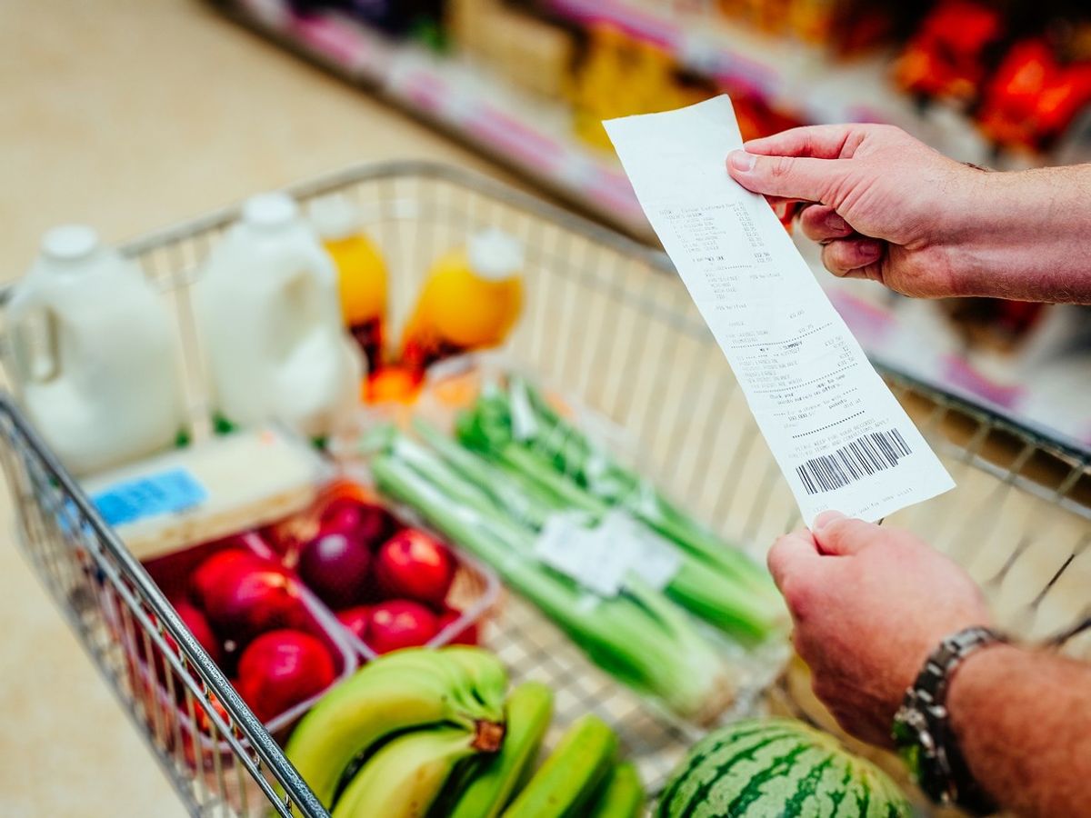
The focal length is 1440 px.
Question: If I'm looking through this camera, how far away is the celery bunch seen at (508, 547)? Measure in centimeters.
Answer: 121.8 cm

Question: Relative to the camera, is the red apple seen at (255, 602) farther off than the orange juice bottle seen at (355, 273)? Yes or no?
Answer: no

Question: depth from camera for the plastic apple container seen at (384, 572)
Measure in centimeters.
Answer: 114.6 cm

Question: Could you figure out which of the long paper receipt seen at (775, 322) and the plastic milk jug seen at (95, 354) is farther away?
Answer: the plastic milk jug

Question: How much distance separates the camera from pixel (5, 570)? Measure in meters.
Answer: 1.424 m

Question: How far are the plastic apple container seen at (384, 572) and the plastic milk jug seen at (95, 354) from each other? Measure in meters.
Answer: 0.283 m

